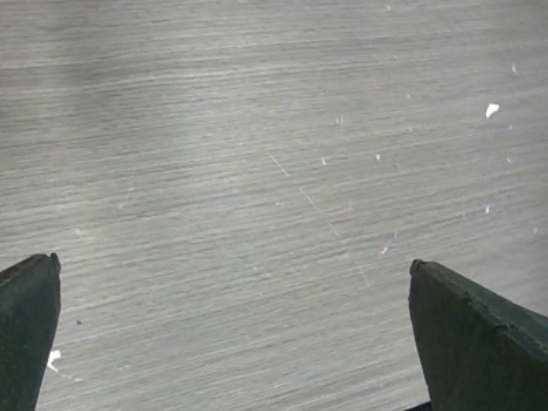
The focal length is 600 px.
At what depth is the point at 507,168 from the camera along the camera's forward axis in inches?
14.83

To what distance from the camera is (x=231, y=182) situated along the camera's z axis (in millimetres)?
293

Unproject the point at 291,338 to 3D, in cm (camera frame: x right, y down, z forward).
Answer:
(1.0, 7.5, 33.7)

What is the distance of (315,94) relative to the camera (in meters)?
0.30

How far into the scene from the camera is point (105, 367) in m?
0.29

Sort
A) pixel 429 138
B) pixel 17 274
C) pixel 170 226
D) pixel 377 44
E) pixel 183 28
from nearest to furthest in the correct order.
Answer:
pixel 17 274 → pixel 183 28 → pixel 170 226 → pixel 377 44 → pixel 429 138

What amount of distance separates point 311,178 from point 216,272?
2.74 inches

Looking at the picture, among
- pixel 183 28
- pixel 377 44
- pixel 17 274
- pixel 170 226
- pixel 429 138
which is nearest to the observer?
pixel 17 274

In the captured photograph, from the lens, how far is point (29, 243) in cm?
25.7

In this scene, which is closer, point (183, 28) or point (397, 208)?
point (183, 28)

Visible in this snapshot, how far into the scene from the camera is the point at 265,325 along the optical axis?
0.33 metres

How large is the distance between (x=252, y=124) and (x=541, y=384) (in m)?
0.22

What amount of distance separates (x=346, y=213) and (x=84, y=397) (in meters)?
0.17

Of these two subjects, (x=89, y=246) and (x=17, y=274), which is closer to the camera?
(x=17, y=274)

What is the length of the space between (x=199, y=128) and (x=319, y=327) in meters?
0.14

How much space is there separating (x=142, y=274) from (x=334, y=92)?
133 millimetres

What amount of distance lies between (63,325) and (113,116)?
3.95 inches

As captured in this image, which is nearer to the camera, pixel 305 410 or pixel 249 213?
pixel 249 213

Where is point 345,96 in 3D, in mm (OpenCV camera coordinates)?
(37, -56, 309)

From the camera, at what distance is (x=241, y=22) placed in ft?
0.90

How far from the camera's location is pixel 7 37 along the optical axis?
0.23 metres

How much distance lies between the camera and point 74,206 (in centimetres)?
26.2

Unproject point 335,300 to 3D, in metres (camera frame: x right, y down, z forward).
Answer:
(0.035, 0.054, 0.344)
